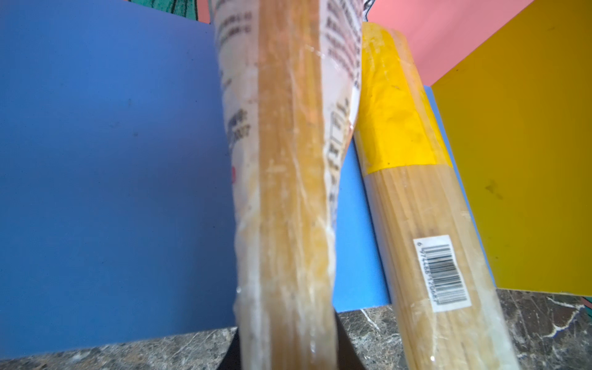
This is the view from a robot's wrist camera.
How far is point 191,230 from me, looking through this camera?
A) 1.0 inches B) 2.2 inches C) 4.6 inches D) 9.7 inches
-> C
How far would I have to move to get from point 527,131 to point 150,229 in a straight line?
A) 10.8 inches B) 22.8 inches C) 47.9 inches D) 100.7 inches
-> A
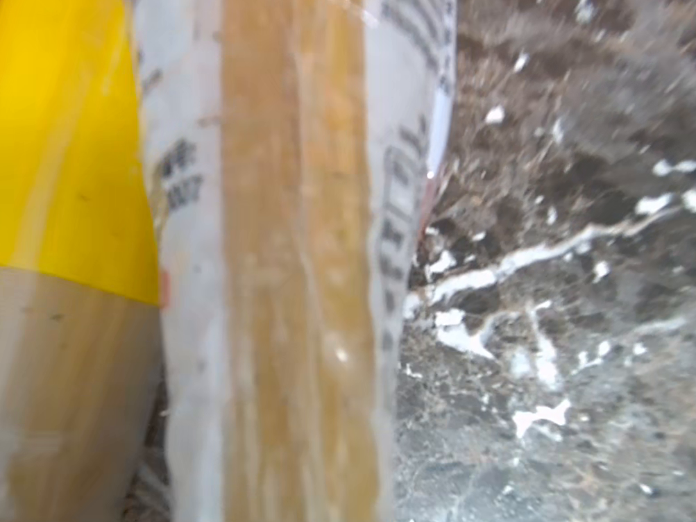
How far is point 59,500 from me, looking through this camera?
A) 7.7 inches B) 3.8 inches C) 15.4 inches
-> B
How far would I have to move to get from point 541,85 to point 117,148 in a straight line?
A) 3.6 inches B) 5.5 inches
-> B
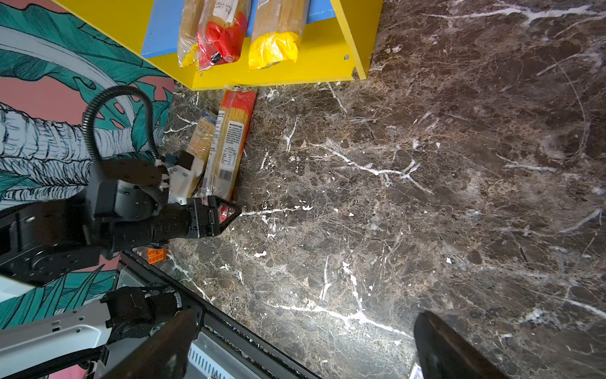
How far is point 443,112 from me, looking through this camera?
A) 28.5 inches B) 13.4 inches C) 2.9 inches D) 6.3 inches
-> B
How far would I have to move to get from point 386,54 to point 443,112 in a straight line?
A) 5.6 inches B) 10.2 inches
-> A
